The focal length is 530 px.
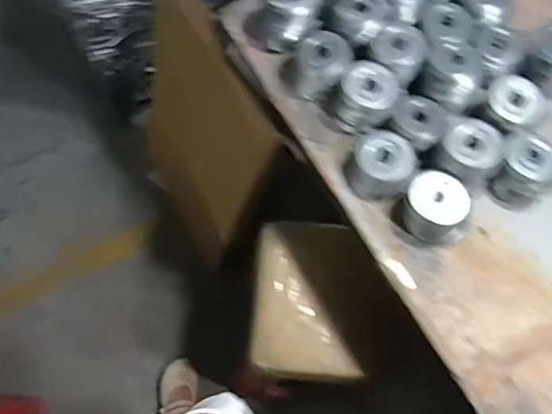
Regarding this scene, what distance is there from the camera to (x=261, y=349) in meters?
0.949

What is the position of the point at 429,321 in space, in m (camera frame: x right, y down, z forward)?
(0.223, 0.166, 0.769)

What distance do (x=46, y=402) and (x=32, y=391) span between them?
0.155ft

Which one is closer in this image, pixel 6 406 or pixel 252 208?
pixel 252 208

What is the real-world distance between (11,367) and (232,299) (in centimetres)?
59.4

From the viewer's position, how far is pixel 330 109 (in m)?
0.895

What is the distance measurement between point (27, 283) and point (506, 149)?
1220 millimetres

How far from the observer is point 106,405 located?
1392mm

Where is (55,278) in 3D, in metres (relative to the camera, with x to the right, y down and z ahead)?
(-0.599, 0.194, 1.435)

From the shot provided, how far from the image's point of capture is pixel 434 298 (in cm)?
77.7

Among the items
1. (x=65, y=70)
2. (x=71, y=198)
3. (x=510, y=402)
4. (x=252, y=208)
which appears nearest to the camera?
(x=510, y=402)

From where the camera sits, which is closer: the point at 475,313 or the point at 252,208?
the point at 475,313

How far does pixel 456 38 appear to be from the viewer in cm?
89.9

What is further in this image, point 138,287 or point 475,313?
point 138,287

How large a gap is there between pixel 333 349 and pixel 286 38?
0.560 m

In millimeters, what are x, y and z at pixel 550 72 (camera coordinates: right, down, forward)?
(452, -223, 874)

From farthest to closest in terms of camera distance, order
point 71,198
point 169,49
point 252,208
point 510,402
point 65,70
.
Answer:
point 65,70
point 71,198
point 169,49
point 252,208
point 510,402

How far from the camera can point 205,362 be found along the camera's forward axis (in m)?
1.482

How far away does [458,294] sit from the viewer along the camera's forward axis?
30.64 inches

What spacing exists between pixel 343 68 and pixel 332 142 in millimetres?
123

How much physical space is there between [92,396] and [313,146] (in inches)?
38.04

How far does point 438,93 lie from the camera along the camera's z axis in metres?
0.871

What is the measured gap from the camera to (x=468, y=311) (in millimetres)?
773
